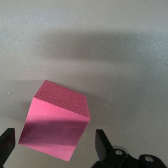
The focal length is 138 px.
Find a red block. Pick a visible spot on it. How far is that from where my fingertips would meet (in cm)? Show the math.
Where the fingertips would meet: at (55, 136), depth ≈ 16.4 cm
Red block: at (56, 122), depth ≈ 13.8 cm
Ahead = object depth − fingertip depth = 13.8 − 16.4 = -2.6 cm
Right of the fingertips ≈ 0.3 cm
Down from the fingertips ≈ -2.5 cm
Straight-line distance = √(ahead² + right² + down²) = √((-2.6)² + 0.3² + (-2.5)²) = 3.6 cm
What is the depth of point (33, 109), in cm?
13.4
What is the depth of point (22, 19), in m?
0.165
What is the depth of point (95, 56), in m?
0.174
